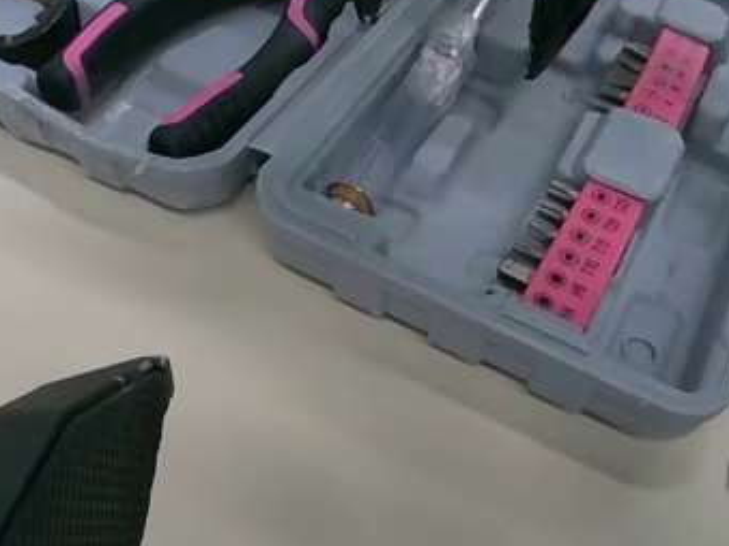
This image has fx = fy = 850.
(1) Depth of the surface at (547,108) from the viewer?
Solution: 24.3 centimeters
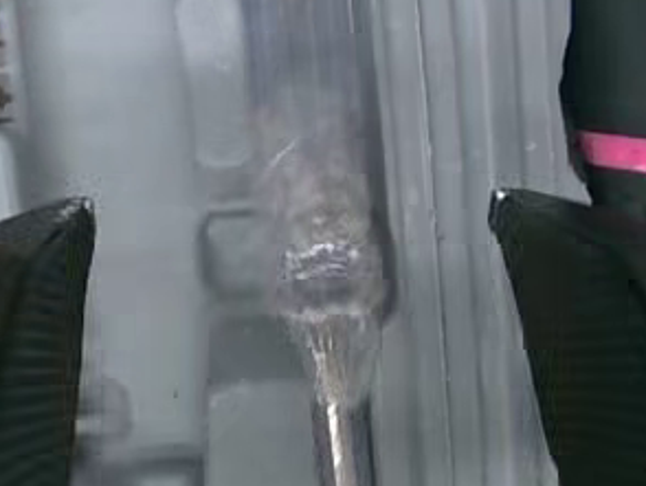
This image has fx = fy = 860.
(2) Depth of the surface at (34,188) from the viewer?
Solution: 12.2 centimeters
